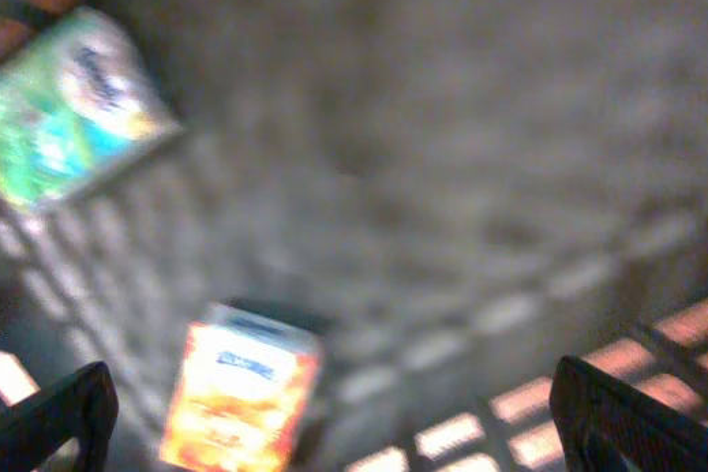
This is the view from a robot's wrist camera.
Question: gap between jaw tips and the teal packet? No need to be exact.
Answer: 151 mm.

